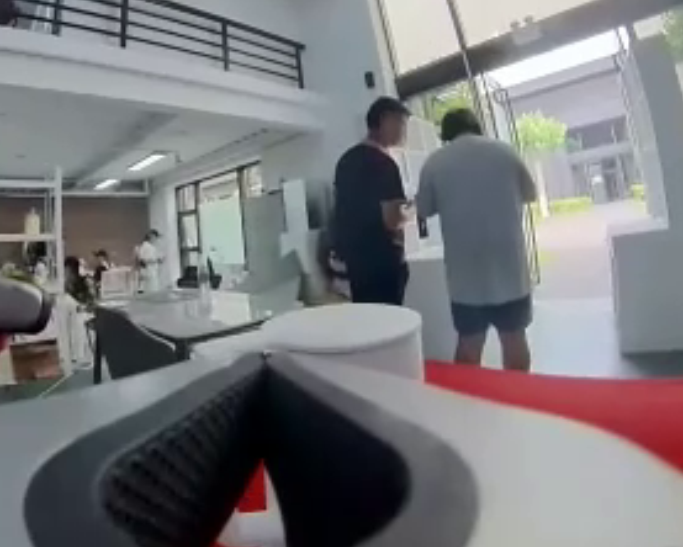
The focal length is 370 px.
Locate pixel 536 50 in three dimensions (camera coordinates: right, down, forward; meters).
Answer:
(1.924, -1.923, 2.955)

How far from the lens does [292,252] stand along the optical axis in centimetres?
410.4

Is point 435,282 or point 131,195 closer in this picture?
point 435,282

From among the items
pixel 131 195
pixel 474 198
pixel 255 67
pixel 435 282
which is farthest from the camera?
pixel 131 195

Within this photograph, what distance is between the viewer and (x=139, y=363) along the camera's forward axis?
3.682ft

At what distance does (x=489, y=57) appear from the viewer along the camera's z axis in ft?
10.533

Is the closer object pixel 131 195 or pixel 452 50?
pixel 452 50

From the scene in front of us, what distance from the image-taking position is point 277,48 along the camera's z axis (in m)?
3.768

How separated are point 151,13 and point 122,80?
86.7cm

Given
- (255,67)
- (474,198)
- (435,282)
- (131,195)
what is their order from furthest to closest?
(131,195), (255,67), (435,282), (474,198)

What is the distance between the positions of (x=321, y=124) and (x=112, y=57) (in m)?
2.432

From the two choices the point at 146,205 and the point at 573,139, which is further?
the point at 146,205

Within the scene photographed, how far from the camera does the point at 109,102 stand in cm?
238.2

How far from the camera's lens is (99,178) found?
16.000 feet

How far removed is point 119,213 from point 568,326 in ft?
19.692

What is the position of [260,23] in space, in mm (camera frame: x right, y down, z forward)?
(-881, -2895, 3599)

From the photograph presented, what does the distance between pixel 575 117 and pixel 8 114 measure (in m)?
5.351

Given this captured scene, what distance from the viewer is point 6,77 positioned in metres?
1.688

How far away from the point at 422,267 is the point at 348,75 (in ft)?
7.982

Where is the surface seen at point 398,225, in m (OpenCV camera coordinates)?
(0.270, -0.219, 1.778)

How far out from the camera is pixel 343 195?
181.5 cm

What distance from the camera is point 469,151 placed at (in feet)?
5.338

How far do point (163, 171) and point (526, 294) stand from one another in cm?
541.2
